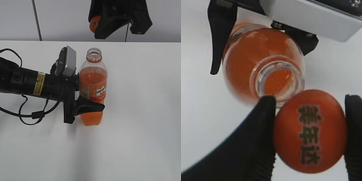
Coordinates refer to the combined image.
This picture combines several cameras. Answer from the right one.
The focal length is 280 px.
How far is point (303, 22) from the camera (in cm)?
19.2
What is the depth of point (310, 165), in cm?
9.8
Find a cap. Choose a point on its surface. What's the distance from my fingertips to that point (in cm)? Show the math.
Where the fingertips would meet: at (311, 119), depth ≈ 12.1 cm
Cap: at (310, 130), depth ≈ 9.8 cm
Forward = object depth - fingertip depth = 9.8 - 12.1 = -2.3 cm
Right of the fingertips ≈ 0.0 cm
Down from the fingertips ≈ -0.1 cm
Distance = √(forward² + right² + down²) = √((-2.3)² + 0.0² + (-0.1)²) = 2.3 cm
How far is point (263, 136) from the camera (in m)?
0.090
